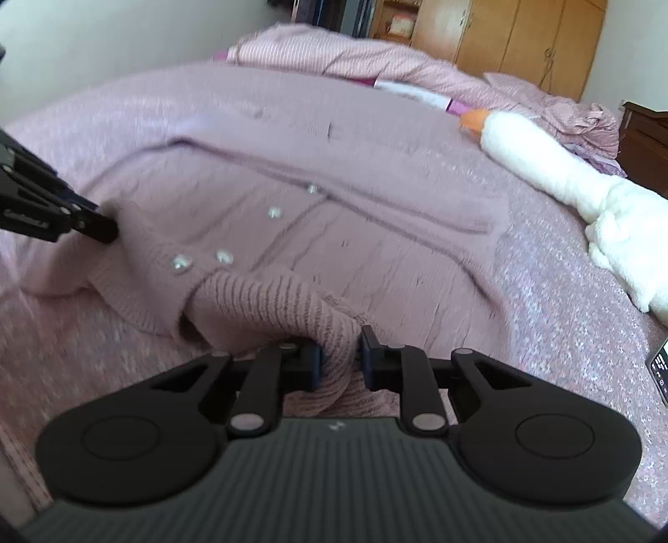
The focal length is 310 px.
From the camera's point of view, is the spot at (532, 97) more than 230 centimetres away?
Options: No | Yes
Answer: No
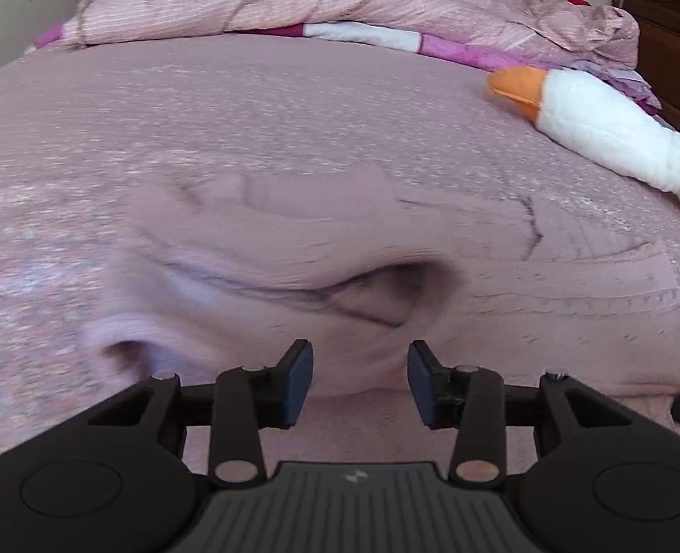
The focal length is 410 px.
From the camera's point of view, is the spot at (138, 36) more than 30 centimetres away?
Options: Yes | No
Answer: Yes
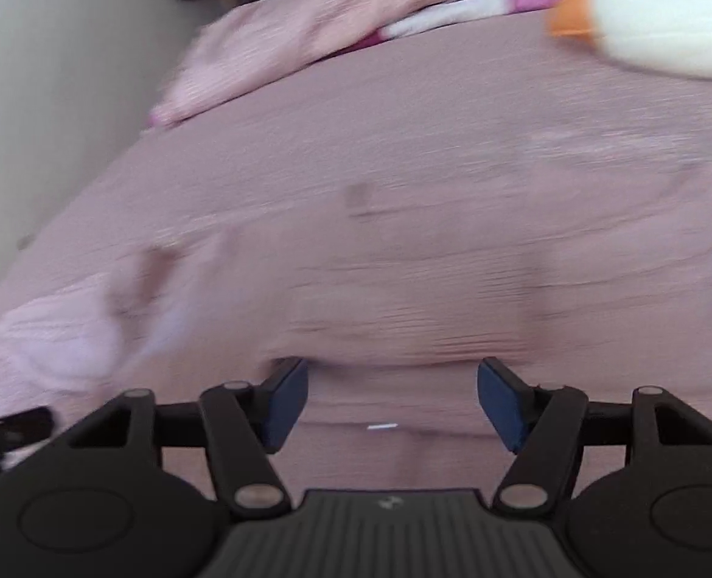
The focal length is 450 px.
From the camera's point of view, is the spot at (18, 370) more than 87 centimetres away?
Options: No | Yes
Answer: No
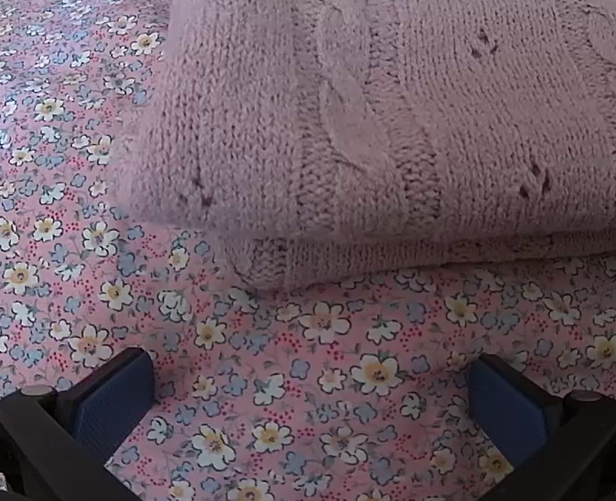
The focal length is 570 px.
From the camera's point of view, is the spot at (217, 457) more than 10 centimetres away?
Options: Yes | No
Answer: Yes
